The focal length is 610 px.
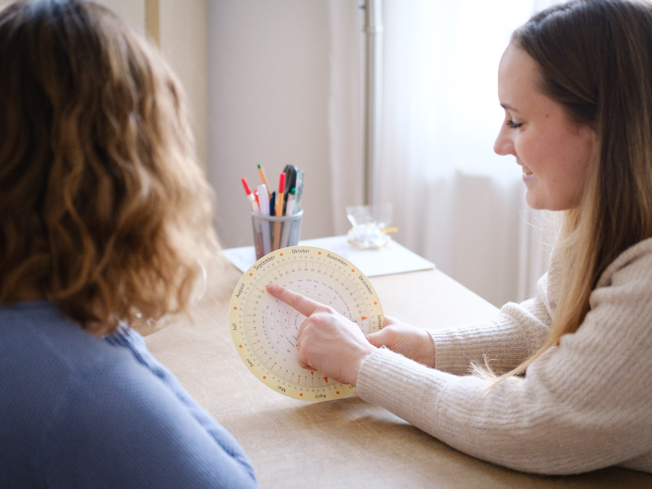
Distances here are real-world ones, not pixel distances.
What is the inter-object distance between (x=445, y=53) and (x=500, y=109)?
0.31 metres

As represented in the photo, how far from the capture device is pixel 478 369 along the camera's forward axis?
88 centimetres

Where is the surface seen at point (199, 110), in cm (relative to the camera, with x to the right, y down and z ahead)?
(-53, -56, 256)

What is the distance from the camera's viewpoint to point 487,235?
6.91ft

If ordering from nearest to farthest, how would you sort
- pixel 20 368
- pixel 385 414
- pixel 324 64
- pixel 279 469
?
pixel 20 368 → pixel 279 469 → pixel 385 414 → pixel 324 64

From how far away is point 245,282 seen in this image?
93 cm

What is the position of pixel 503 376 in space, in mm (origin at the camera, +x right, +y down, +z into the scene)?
(225, 168, 779)

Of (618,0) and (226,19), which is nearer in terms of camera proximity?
(618,0)

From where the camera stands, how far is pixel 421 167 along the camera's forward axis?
7.62ft

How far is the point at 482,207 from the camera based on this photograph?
2094mm

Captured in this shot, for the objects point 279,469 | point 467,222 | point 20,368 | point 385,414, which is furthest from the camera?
point 467,222

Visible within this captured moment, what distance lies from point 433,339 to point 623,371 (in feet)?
1.17

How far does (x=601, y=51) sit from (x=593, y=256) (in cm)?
25

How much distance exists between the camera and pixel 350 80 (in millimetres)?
2494

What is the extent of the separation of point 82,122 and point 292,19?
215 cm

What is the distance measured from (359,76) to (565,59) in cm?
172

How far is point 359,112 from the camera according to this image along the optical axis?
2455 millimetres

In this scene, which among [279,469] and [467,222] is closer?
[279,469]

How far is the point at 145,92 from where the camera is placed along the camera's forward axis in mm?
570

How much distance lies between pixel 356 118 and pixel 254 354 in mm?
1722

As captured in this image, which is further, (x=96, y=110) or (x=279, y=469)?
(x=279, y=469)

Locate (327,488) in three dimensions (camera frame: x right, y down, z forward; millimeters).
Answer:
(2, 273, 687)

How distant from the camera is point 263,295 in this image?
3.07 ft
